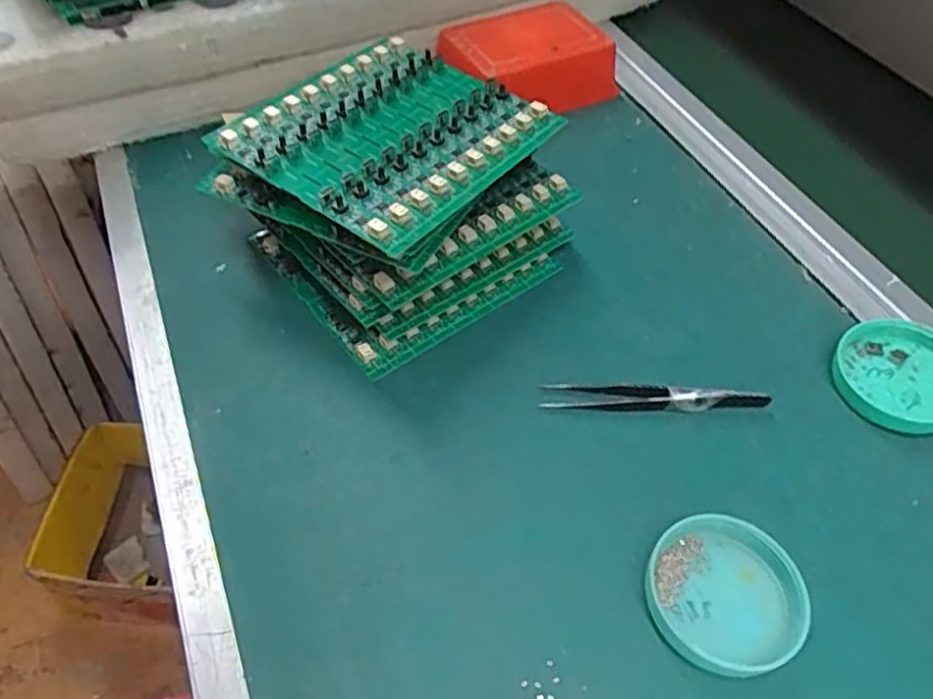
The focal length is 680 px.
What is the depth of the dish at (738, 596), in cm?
29.2
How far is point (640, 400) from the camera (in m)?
0.352
